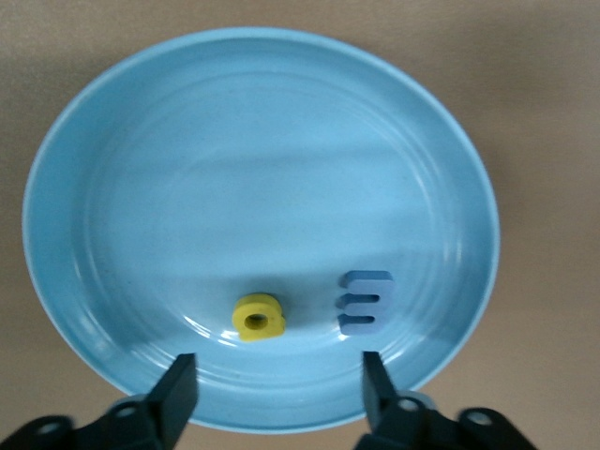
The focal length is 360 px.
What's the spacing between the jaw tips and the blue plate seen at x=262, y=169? around 88 mm
